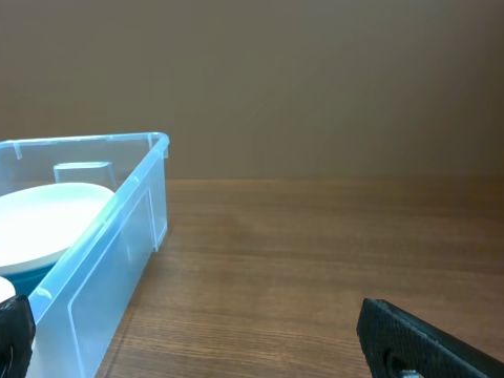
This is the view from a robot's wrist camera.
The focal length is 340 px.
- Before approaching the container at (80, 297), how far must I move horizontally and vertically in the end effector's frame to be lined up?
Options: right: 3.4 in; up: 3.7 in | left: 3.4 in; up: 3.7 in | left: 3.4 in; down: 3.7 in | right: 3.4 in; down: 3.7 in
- left: 3.4 in; down: 3.7 in
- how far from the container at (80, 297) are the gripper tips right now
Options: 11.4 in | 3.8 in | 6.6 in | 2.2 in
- 6.6 in
